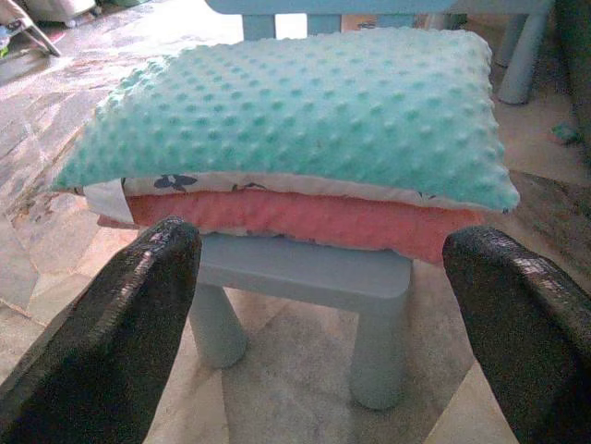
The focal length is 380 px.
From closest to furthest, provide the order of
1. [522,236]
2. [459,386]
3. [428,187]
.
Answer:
[428,187] → [459,386] → [522,236]

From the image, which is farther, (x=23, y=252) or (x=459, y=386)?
(x=23, y=252)

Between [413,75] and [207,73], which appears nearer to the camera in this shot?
[413,75]

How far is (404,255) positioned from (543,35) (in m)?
0.982

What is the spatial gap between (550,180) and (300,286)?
77.5cm

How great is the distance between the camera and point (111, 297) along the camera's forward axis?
0.064 m

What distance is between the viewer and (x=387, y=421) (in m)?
0.566

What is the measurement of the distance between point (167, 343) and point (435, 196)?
0.846 feet

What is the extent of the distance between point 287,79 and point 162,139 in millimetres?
125

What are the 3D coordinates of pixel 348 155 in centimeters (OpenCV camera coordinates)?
(4.1, -4.7, 29.6)

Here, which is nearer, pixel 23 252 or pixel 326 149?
pixel 326 149

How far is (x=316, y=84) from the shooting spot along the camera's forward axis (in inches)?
12.65

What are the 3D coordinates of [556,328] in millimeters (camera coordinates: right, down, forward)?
(43, 19, 62)

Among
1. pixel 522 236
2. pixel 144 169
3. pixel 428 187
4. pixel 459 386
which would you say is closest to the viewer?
pixel 428 187

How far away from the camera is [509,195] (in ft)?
0.919

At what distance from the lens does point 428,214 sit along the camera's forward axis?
317 mm

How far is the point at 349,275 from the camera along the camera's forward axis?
39.0 cm

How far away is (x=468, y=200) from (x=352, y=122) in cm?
10.8

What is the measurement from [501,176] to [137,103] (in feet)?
1.075

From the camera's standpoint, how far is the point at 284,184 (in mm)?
332

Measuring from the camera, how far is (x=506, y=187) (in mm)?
281

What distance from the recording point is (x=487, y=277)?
82 mm

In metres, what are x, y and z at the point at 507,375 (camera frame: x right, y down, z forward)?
(0.043, 0.033, 0.077)
